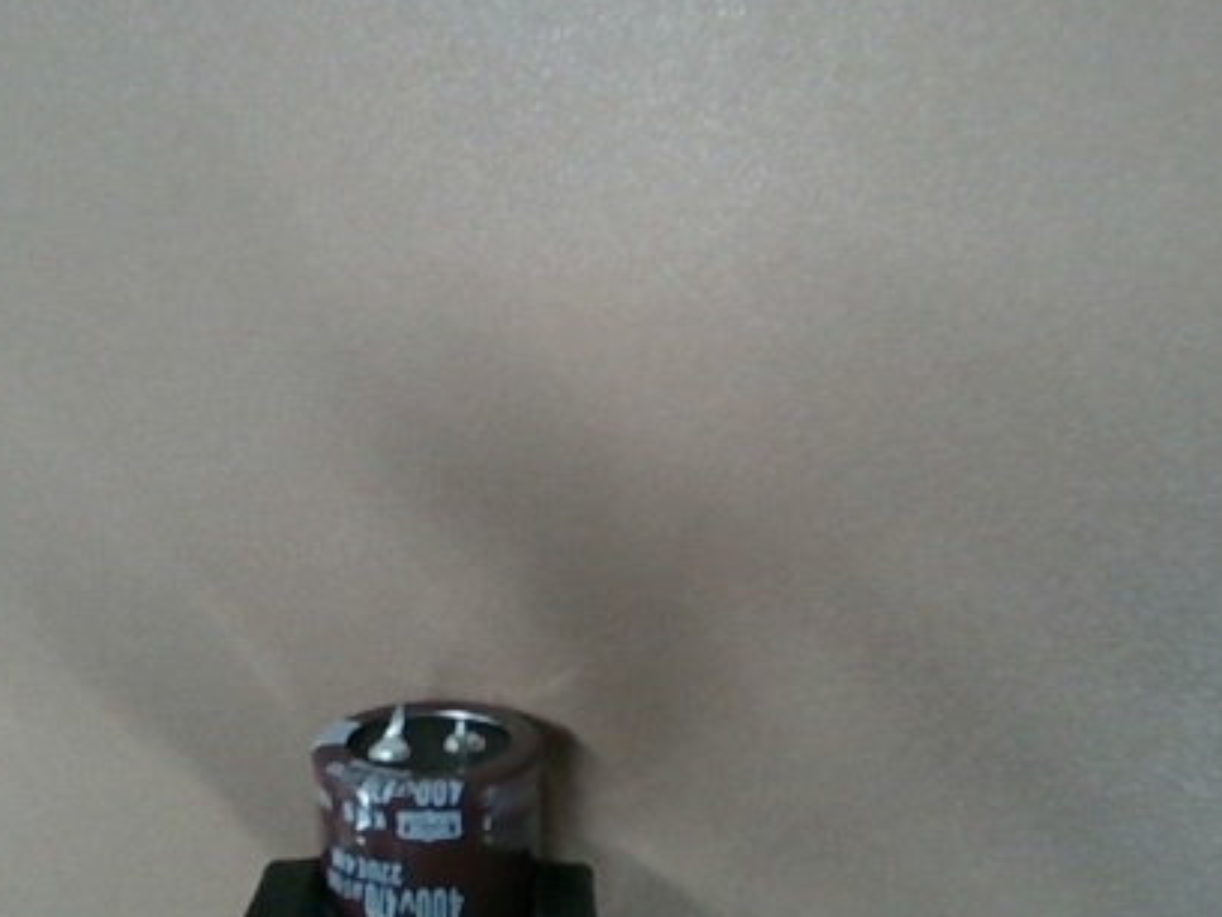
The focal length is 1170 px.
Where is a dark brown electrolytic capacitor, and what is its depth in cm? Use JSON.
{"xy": [426, 885], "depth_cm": 14.3}
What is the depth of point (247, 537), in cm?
17.0
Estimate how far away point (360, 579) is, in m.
0.167
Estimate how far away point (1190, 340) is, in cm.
13.4
